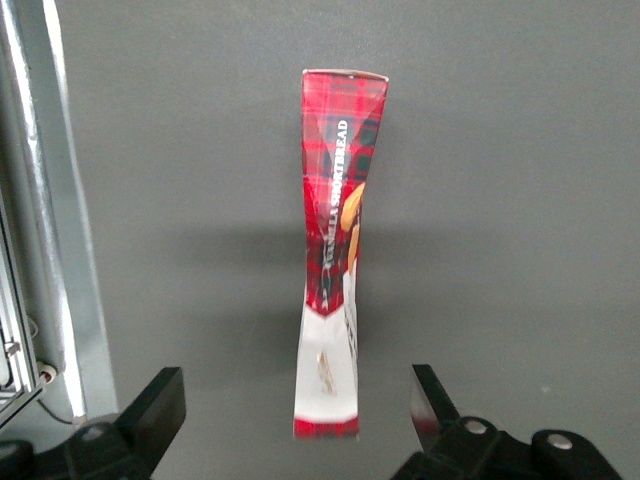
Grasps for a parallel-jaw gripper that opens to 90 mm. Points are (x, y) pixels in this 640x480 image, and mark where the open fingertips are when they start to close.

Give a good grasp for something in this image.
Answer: [[286, 264], [365, 266]]

